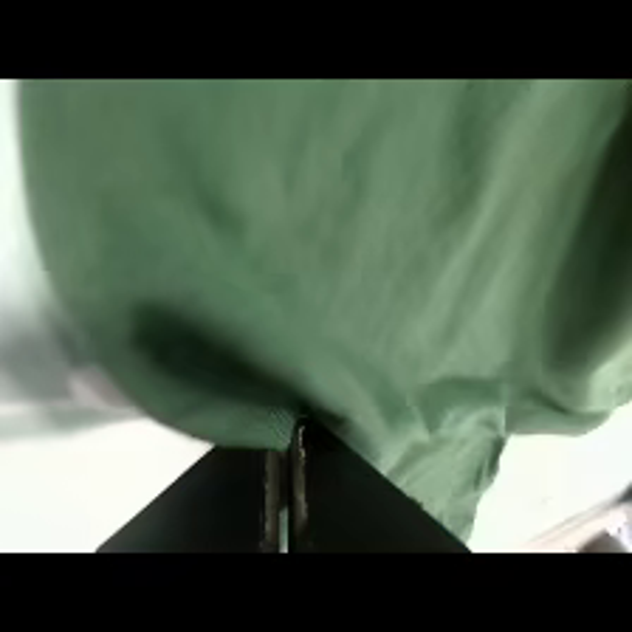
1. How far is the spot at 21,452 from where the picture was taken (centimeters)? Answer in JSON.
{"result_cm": 13.6}
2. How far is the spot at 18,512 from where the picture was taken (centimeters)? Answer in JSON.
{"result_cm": 14.6}
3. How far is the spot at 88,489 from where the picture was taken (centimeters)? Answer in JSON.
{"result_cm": 15.4}
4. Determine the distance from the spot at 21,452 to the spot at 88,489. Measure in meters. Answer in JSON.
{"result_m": 0.023}
